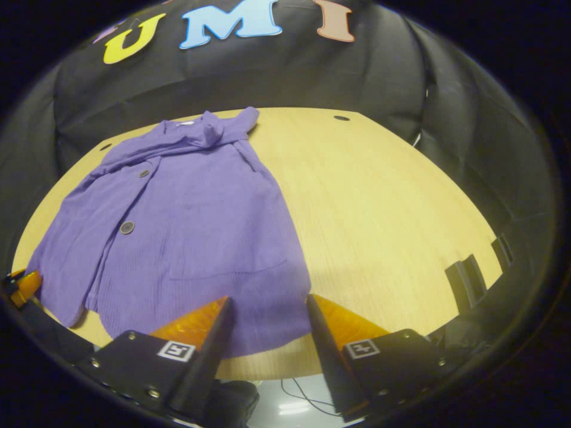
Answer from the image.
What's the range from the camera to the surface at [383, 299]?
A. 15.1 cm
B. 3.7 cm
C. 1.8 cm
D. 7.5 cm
A

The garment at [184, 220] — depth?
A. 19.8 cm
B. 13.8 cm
A

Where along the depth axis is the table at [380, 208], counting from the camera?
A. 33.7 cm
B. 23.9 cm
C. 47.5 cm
B

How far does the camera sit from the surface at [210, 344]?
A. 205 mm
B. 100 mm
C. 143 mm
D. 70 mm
D

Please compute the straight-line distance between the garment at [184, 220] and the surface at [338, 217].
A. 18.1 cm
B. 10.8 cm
A

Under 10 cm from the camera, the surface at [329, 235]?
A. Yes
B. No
B

